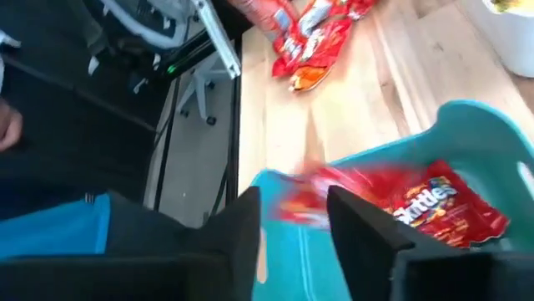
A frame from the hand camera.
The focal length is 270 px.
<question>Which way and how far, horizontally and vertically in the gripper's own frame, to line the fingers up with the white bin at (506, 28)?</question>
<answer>right: 16.4 cm / up: 7.1 cm</answer>
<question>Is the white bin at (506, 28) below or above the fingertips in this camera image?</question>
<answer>above</answer>
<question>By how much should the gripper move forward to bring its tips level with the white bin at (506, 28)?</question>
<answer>roughly 12.4 cm</answer>
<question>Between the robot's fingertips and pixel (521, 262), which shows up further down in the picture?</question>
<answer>pixel (521, 262)</answer>
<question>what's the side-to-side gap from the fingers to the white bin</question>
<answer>right: 16.4 cm</answer>
